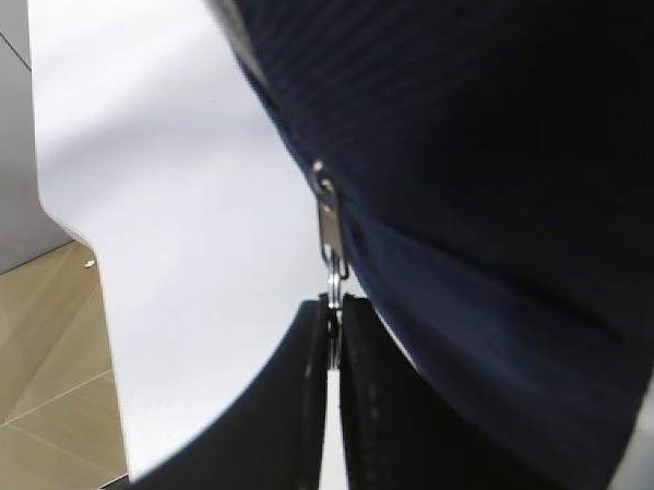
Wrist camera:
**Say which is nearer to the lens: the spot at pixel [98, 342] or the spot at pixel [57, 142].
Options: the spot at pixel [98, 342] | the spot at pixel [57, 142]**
the spot at pixel [57, 142]

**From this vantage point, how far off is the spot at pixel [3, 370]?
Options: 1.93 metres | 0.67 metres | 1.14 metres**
1.14 metres

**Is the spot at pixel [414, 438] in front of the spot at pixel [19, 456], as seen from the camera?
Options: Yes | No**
Yes

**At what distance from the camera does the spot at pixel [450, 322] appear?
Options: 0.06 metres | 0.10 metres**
0.10 metres

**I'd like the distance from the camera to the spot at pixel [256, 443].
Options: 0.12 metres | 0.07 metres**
0.07 metres

